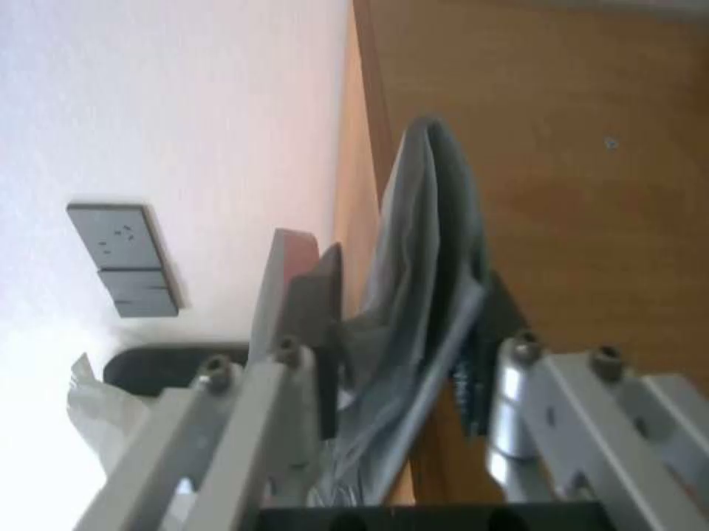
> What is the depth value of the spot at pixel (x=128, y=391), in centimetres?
61.2 cm from the camera.
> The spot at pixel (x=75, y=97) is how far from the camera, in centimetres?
The depth is 35.0 cm.
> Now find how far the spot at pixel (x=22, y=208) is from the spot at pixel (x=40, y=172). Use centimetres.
5.6 cm or so.
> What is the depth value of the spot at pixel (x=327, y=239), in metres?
Approximately 0.494 m.
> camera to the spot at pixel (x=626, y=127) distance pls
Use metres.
0.247 m, roughly.
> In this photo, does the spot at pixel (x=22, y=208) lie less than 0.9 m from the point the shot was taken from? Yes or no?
Yes.
